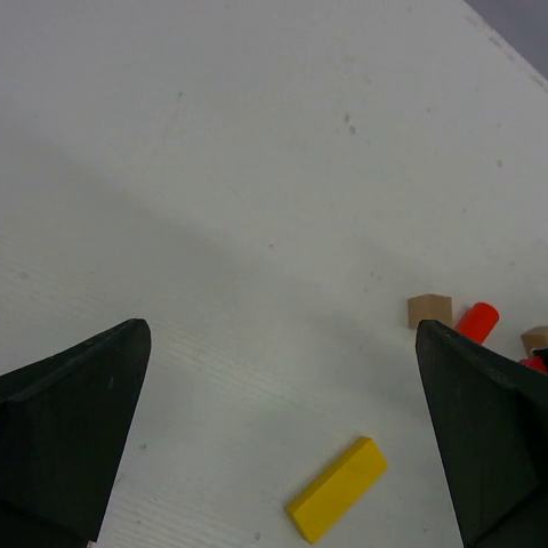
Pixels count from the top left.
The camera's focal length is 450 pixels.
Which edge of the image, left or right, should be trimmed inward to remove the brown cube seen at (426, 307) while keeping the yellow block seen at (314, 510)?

right

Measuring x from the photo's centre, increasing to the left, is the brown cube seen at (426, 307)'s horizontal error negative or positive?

negative

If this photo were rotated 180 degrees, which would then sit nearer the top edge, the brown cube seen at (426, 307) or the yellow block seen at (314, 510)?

the yellow block

